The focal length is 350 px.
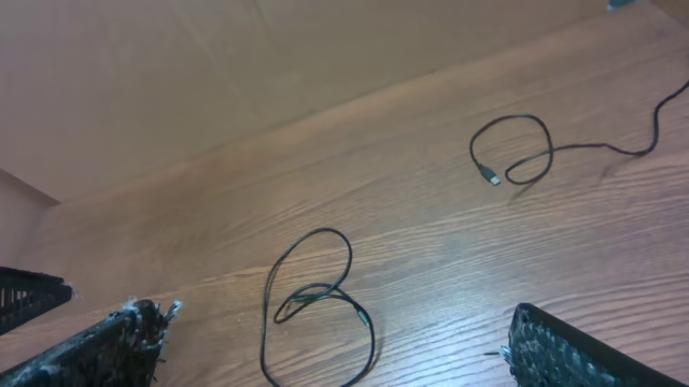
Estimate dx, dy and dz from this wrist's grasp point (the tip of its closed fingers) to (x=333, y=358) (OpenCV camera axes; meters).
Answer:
(-0.012, 0.216, 0.428)

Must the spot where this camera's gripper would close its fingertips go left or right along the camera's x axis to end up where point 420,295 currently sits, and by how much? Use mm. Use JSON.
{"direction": "right", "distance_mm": 120}

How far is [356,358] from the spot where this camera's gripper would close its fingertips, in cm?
46.7

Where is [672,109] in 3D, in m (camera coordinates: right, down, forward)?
(0.532, -0.133, 0.558)

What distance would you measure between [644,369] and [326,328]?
0.530m

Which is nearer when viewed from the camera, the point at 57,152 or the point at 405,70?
the point at 405,70

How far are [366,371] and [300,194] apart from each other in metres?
0.361

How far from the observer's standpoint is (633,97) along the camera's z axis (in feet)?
1.942

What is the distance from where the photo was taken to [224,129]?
87.6 centimetres

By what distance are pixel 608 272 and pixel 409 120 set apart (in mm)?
432

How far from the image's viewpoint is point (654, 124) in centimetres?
55.4

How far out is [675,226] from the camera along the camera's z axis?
0.467m

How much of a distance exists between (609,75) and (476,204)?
14.07 inches

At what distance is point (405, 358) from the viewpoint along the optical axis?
49.0 cm

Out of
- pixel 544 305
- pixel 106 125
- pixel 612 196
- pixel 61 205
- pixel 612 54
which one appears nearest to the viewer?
pixel 544 305

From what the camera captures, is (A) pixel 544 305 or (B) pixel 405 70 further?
(B) pixel 405 70

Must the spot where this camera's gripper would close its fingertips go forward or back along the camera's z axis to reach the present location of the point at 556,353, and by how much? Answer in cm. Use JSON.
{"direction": "back", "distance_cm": 1.9}

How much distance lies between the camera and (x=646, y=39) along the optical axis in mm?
650

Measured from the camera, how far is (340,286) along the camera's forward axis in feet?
1.913

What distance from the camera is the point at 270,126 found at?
88.1cm

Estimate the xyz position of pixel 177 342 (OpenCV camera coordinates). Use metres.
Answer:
(-0.299, 0.274, 0.630)

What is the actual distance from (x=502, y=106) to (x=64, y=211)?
1.184 metres

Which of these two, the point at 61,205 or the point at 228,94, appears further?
the point at 61,205

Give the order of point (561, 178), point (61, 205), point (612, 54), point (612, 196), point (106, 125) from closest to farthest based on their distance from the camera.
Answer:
1. point (612, 196)
2. point (561, 178)
3. point (612, 54)
4. point (106, 125)
5. point (61, 205)

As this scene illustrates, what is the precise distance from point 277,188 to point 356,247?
9.61 inches

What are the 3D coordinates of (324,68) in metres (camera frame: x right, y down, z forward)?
(-0.038, -0.273, 0.772)

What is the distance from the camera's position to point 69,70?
2.352ft
